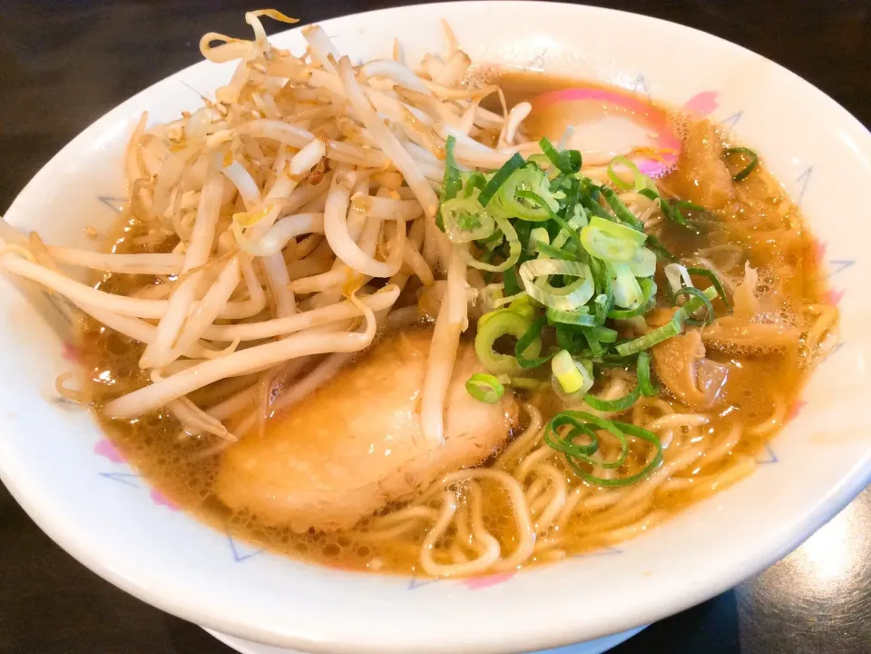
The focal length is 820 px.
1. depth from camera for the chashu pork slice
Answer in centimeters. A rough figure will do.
about 19 centimeters
